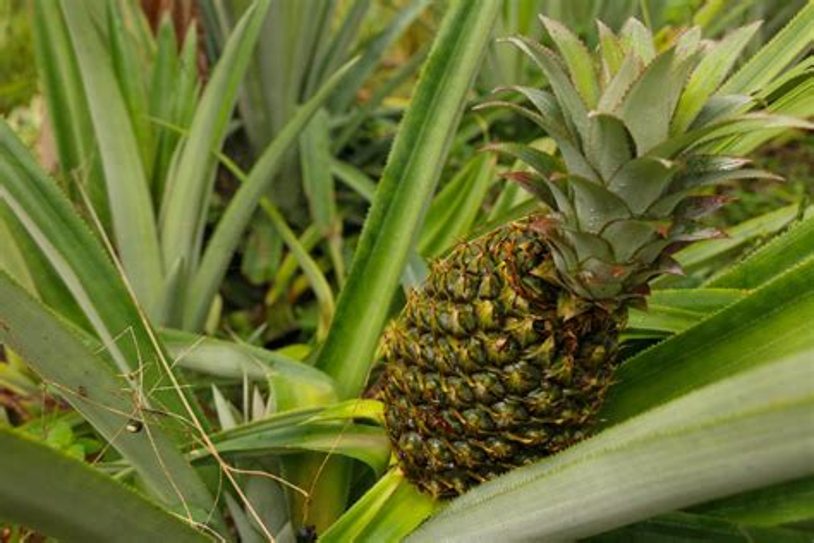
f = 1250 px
1. what is distance of the unripe green pineapple at (565, 256) to the camera
Roughly is fine.
About 755 mm.
2. what is distance of the point at (440, 337) to the camera
Roughly is fine.
About 801 mm.
3. what is distance of the long green leaf at (246, 208) to the camera
Roughly is fine.
About 1113 mm.
4. what is distance of the point at (759, 342) to the camera
Roughly is fine.
About 770 mm.
